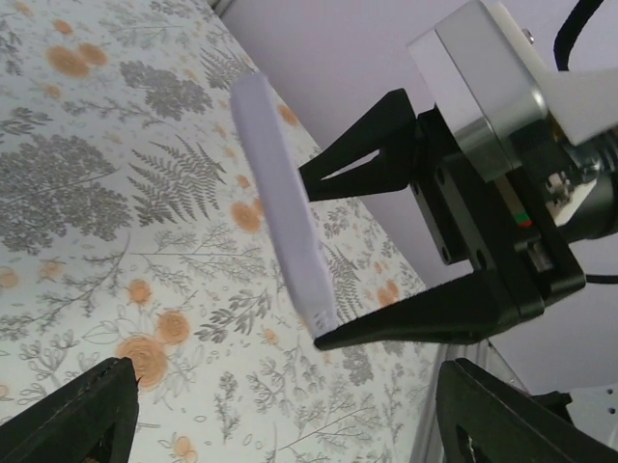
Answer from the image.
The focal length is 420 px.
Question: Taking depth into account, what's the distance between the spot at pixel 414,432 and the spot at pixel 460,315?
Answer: ~39.2 centimeters

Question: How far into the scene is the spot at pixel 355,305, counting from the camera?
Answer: ~54.1 centimeters

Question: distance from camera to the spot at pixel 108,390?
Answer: ~8.0 centimeters

